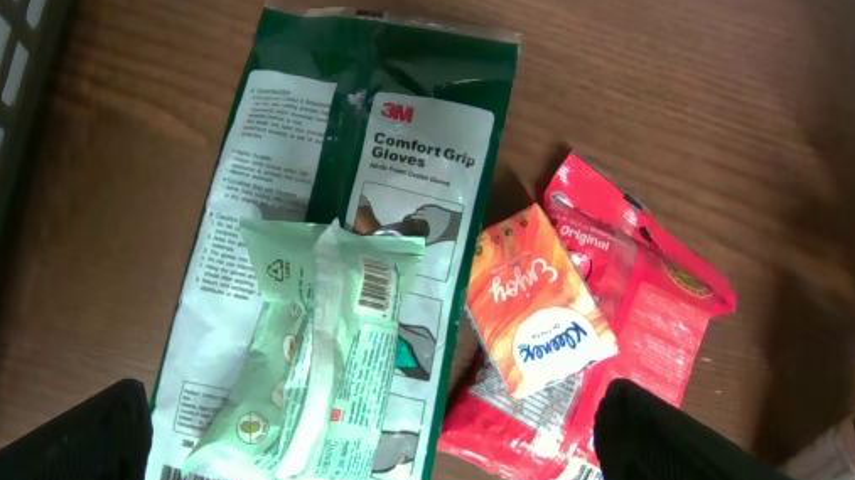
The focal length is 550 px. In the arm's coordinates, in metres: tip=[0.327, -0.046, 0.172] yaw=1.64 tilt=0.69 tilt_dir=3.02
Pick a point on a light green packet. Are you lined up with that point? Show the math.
Light green packet: at (290, 440)
Where the gripper would land if lowered vertically: (314, 369)
Error right in the picture ≈ -0.008 m
Error up in the picture ≈ -0.028 m
Picture right, in the arm's axes = (cos(yaw), sin(yaw)) = (cos(1.64), sin(1.64)) = (-0.069, 0.998)
Picture up, in the arm's axes = (-sin(yaw), cos(yaw)) = (-0.998, -0.069)
Move = error right · picture right + error up · picture up = -0.008 · (-0.069, 0.998) + (-0.028) · (-0.998, -0.069) = (0.028, -0.006) m
Goal = tip + move = (0.327, -0.046) + (0.028, -0.006) = (0.355, -0.052) m
Distance to move = √(0.028² + (-0.006)²) = 0.029 m
Lined up (within 0.02 m)? 0.029 ≥ 0.02, so no
